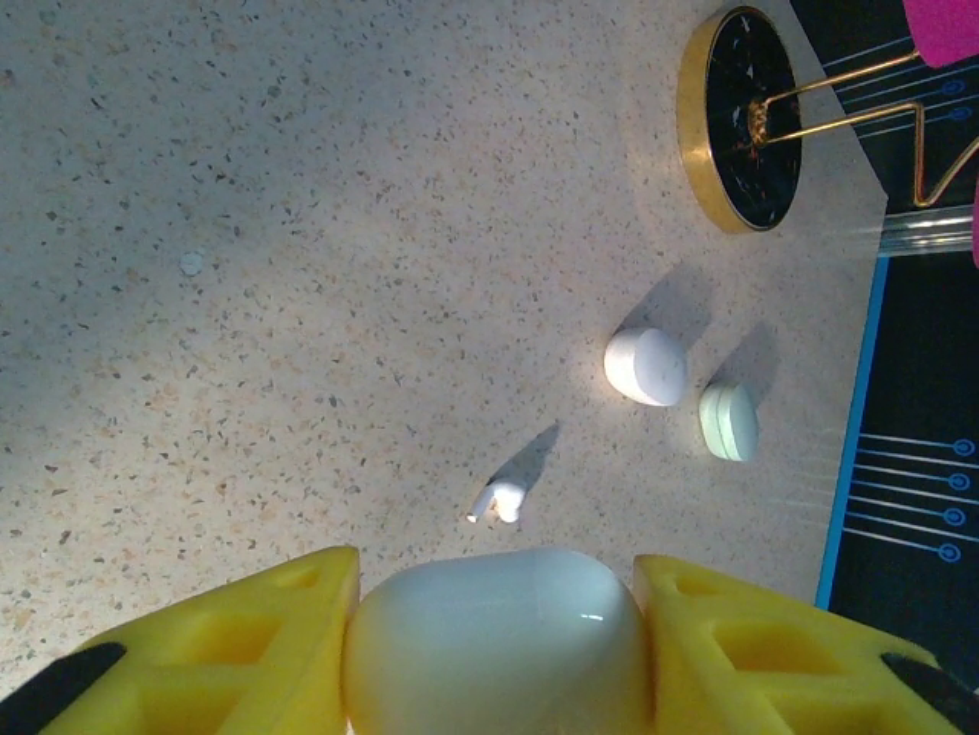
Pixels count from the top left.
Prompt: If the mint case at pixel column 728, row 421 were picked up and set down at the smooth white pebble-shaped charging case at pixel column 497, row 628, which way would it have moved across the image: left or right?
Response: left

Prompt: If the mint case at pixel column 728, row 421 were pushed to the smooth white pebble-shaped charging case at pixel column 497, row 628, would it move closer to the viewer or farther from the viewer?
Response: closer

Prompt: Check this for me: is the mint case at pixel column 728, row 421 wider than 2.6 centimetres? Reply YES or NO.
Response: YES

